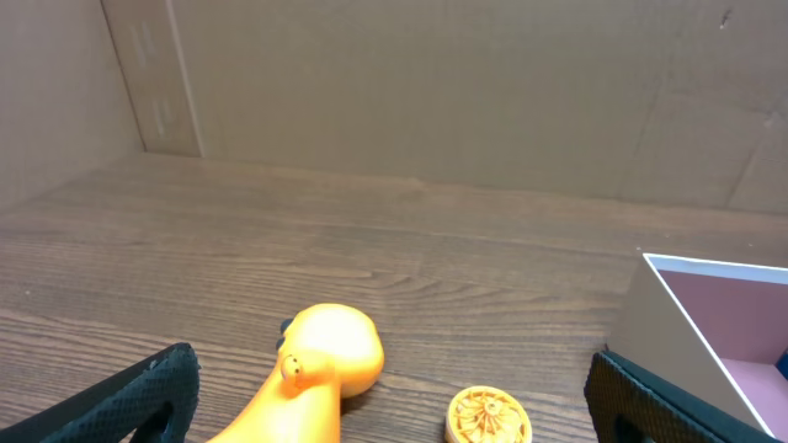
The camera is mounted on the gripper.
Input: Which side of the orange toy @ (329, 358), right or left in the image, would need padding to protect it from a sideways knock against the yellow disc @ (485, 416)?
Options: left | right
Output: right
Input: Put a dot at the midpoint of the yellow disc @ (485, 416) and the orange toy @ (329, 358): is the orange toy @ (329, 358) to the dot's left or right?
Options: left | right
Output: left
